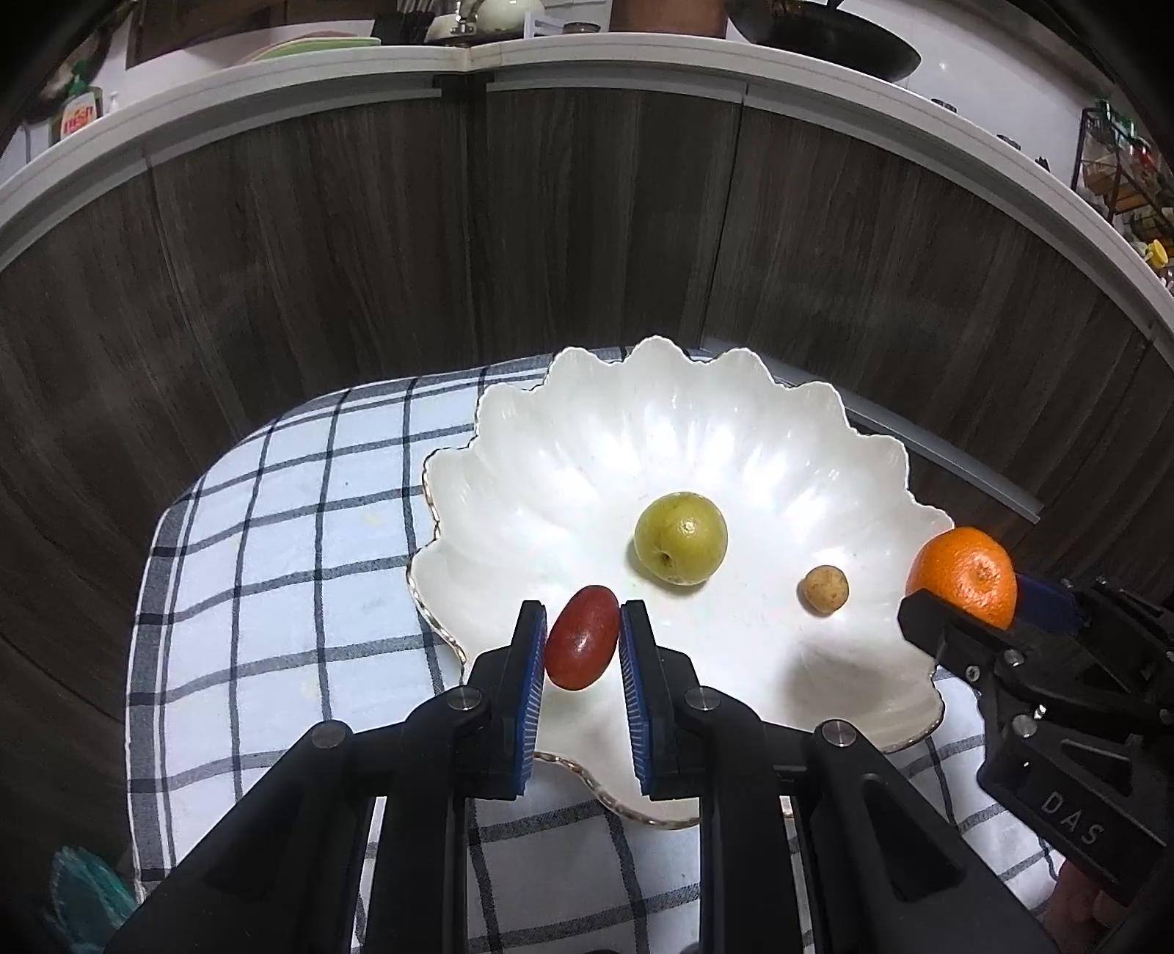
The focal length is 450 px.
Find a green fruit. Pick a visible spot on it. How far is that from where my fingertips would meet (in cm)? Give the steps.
Where the fingertips would meet: at (581, 615), depth ≈ 13.1 cm
Green fruit: at (681, 539), depth ≈ 21.2 cm
Forward = object depth − fingertip depth = 21.2 − 13.1 = 8.1 cm
Right of the fingertips ≈ 4.8 cm
Down from the fingertips ≈ -1.5 cm
Distance = √(forward² + right² + down²) = √(8.1² + 4.8² + (-1.5)²) = 9.5 cm
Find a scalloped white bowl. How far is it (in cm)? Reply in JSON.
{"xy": [742, 412], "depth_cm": 29.3}
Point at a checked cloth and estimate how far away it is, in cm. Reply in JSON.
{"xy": [294, 529], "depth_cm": 25.0}
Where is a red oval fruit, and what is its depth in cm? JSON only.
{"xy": [584, 637], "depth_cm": 10.6}
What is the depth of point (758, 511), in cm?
28.0
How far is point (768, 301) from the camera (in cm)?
47.4
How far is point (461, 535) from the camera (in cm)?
20.8
